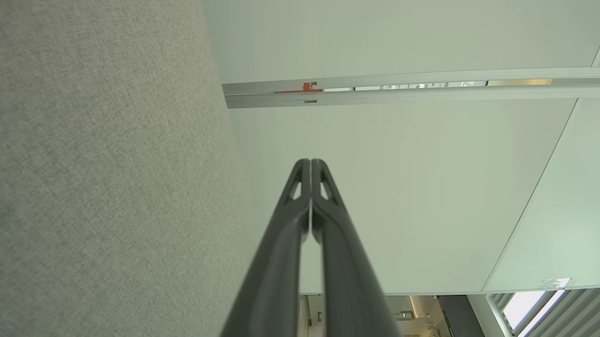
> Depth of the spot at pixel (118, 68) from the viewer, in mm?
179 millimetres
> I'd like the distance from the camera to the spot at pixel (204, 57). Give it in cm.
31.9 centimetres
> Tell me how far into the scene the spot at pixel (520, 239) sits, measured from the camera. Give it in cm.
93.6 centimetres
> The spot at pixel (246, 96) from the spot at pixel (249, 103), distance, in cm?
2.2 centimetres
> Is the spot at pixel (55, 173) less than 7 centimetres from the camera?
No
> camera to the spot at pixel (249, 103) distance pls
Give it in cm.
71.7 centimetres
